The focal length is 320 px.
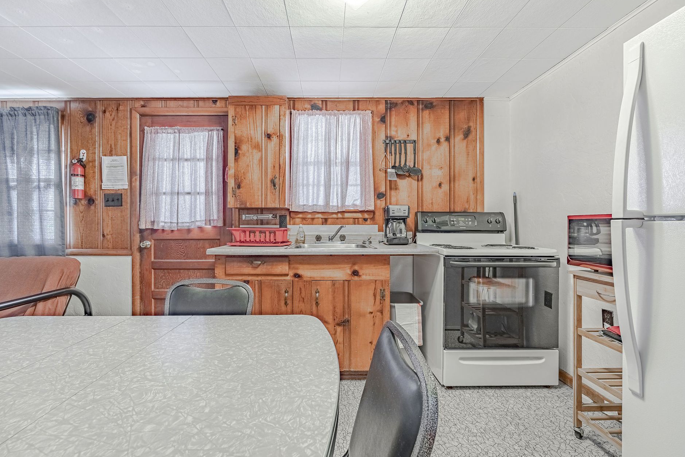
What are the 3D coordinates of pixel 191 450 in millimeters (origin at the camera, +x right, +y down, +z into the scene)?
(-236, 347, 502)

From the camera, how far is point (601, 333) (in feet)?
5.00

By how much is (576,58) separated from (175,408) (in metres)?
2.88

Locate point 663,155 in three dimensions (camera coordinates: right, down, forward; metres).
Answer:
(0.89, -0.20, 0.88)

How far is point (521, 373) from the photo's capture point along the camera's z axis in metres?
2.15

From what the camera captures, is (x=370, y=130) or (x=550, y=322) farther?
(x=370, y=130)

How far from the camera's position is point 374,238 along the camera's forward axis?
9.64ft

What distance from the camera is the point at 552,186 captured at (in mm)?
2390

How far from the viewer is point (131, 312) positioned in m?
2.99

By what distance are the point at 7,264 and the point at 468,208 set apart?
3.96 m

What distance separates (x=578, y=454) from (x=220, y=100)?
139 inches

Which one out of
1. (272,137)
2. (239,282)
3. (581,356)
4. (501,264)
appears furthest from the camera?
(272,137)

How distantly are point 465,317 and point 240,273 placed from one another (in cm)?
160

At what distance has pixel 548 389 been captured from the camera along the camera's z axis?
216 cm

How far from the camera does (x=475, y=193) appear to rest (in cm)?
300

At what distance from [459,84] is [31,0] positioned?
2.78 m

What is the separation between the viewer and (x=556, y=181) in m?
2.34

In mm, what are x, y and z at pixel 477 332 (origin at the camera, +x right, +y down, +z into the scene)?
(912, 699, 2160)

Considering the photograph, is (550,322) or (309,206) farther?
(309,206)

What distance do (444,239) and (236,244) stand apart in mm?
1738

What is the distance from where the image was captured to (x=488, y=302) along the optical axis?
2152 mm

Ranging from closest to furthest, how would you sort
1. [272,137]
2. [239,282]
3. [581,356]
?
[239,282], [581,356], [272,137]

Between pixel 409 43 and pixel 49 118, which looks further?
pixel 49 118
